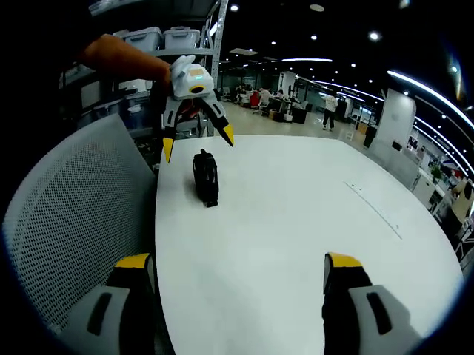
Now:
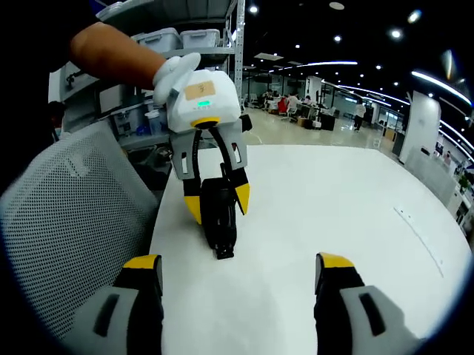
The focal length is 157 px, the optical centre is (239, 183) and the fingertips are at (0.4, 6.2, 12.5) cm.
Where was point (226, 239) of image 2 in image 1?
[212, 196]
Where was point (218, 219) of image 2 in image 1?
[207, 174]
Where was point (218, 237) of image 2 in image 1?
[206, 193]
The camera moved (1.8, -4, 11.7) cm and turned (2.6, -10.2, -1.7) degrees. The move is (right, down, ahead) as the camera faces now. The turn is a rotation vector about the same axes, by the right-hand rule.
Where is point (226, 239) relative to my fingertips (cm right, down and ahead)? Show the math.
Same point in image 1: (212, 196)
Lens distortion: too large to triangulate
Depth by eye ≈ 20.4 cm
Right of the camera ≈ -1.8 cm
Down from the camera ≈ 7.8 cm
Offset = (right, down, depth) − fingertips = (-1.8, 7.8, 20.4) − (0.4, 6.2, 12.5) = (-2.2, 1.6, 7.9) cm
Would closing now pinch that exact spot? no
